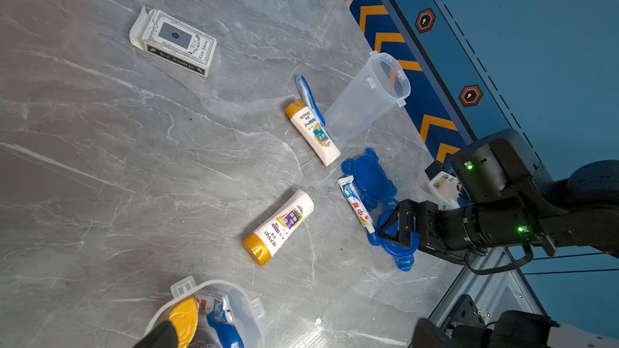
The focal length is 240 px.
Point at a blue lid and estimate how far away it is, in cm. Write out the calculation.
Location: (375, 186)
Edge pixels: (357, 158), (381, 199)
Size in pixels = √((381 − 357)² + (199 − 158)²) = 48 px
True size ≈ 8.6 cm
Distance from the camera = focal length × true size ÷ size in pixels = 240 × 8.6 ÷ 48 = 43.0 cm
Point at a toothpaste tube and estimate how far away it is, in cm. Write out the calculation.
Location: (348, 189)
Edge pixels: (344, 177), (368, 232)
Size in pixels = √((368 − 344)² + (232 − 177)²) = 60 px
True size ≈ 10.1 cm
Distance from the camera = focal length × true size ÷ size in pixels = 240 × 10.1 ÷ 60 = 40.4 cm
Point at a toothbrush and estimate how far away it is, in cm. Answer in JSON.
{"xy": [305, 91], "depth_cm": 45.8}
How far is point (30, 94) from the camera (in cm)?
27.9
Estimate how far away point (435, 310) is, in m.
0.458
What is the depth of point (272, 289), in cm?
33.5
